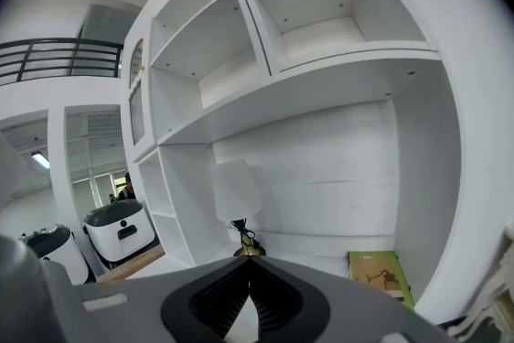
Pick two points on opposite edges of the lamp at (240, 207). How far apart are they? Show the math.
True span ~ 14.1 cm
Endpoints: (216, 210), (261, 206)
Apparent span = sqrt((261 - 216)**2 + (210 - 206)**2) = 45 px
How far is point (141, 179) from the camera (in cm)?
53.9
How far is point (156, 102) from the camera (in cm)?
37.2
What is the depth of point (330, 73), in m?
0.161
